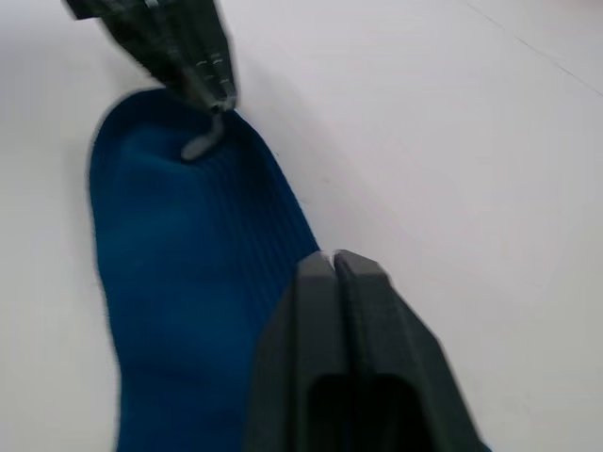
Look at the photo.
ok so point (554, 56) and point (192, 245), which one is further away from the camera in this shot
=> point (554, 56)
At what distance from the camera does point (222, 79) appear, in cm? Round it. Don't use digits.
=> twelve centimetres
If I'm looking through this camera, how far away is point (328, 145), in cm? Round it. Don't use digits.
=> nineteen centimetres
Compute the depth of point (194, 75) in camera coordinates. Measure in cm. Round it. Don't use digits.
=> twelve centimetres
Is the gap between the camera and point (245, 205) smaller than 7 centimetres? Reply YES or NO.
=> NO
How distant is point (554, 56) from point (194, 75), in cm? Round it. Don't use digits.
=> twenty-nine centimetres
